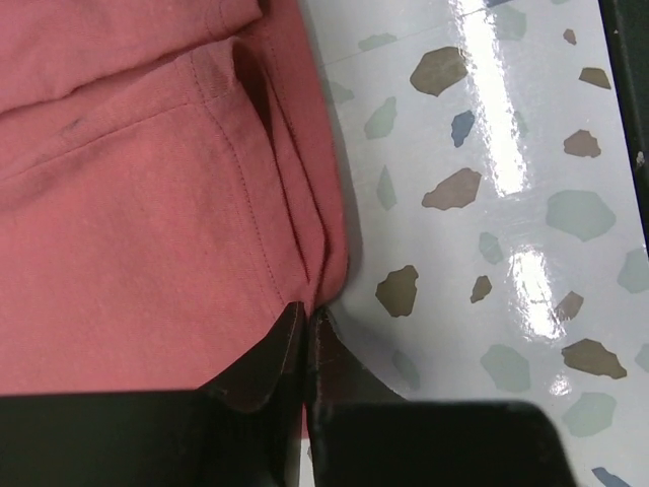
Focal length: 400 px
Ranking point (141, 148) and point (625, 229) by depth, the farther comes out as point (141, 148).
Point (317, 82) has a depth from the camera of 13.9 centimetres.
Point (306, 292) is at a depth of 14.6 centimetres.
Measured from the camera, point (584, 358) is 13.4 centimetres away.
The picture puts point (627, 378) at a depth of 13.1 centimetres.
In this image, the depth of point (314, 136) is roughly 14.1 centimetres.
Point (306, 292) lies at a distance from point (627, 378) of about 11.3 centimetres.
